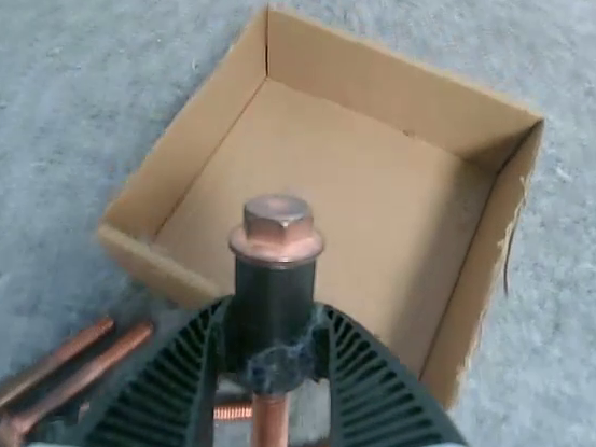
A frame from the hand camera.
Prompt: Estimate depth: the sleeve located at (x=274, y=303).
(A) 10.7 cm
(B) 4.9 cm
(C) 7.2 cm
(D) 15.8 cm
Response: A

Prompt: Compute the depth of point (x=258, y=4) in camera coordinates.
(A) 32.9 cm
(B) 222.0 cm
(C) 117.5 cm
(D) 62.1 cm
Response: A

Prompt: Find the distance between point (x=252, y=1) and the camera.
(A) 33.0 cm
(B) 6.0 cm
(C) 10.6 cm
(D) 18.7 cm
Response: A

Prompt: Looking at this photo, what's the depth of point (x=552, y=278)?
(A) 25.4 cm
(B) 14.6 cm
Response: A

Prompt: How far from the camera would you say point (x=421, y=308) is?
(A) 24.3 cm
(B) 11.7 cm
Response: A

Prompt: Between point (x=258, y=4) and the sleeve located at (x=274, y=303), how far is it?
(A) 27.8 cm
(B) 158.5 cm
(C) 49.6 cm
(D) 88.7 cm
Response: A

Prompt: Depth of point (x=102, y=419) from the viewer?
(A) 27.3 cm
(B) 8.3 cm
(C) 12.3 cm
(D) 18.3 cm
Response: B

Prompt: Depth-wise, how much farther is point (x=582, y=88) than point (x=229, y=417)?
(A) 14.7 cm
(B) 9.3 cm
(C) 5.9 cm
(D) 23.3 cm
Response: B

